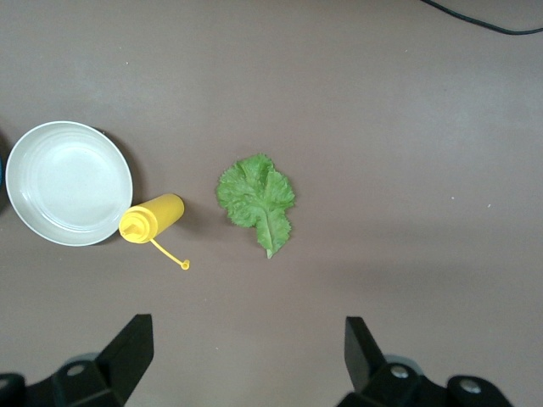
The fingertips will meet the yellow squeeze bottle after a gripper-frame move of 0.14m left, 0.02m up and 0.25m forward.
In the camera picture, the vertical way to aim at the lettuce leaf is up.
